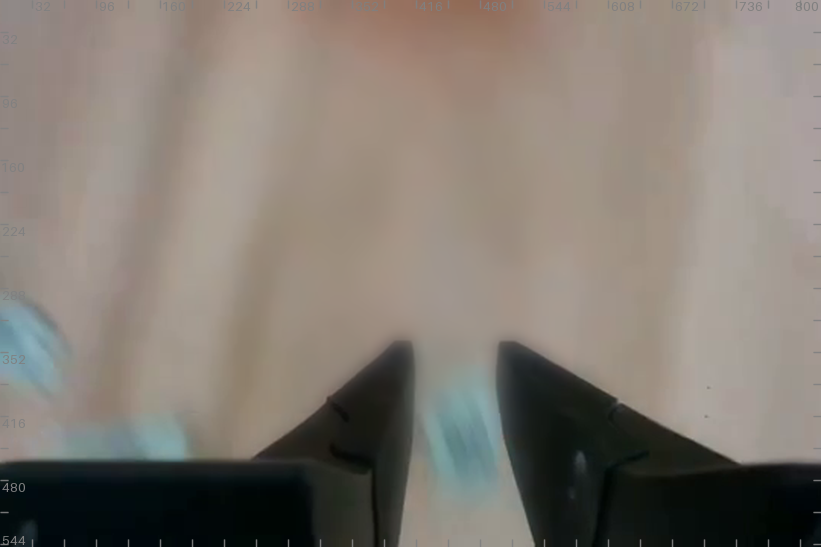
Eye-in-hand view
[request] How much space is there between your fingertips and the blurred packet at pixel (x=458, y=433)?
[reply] about 111 mm
